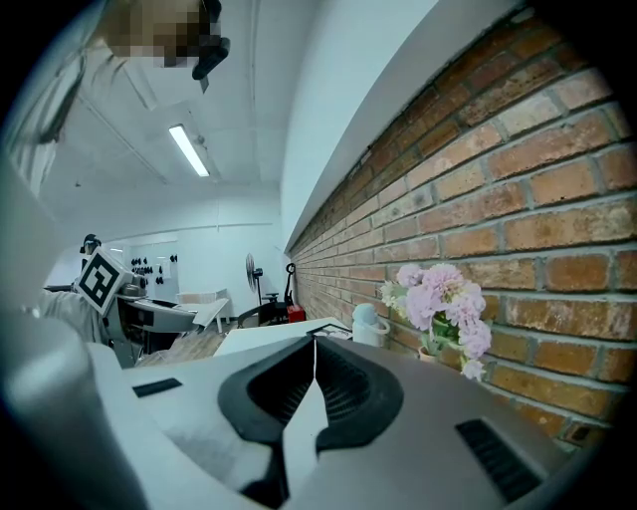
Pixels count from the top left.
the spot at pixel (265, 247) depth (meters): 3.14
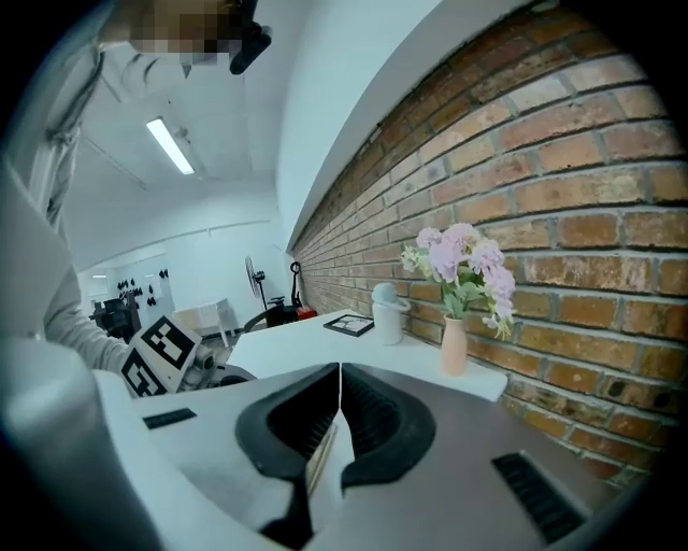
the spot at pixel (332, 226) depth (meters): 0.97
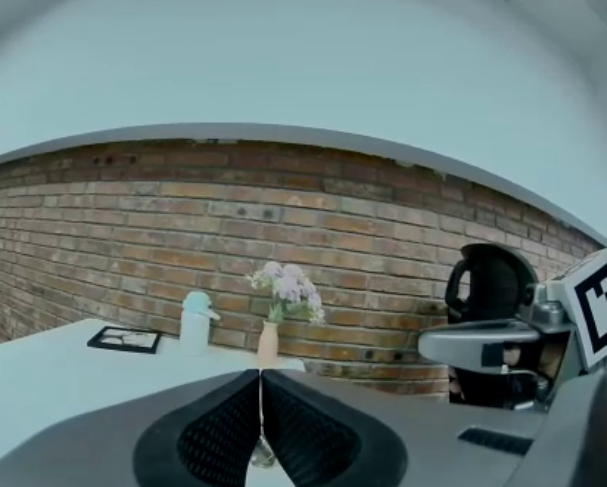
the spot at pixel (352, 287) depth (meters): 0.70
